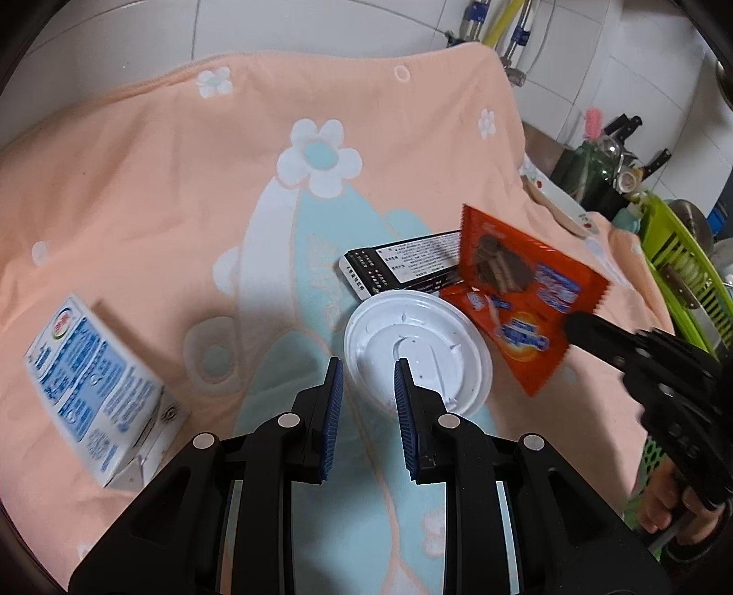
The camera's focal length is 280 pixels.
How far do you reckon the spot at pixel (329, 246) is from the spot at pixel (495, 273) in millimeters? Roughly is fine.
About 132 mm apart.
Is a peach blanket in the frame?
yes
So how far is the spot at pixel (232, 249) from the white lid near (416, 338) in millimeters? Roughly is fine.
Straight line: 156 mm.
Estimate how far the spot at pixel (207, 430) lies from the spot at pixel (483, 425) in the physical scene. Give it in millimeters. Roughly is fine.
approx 164 mm
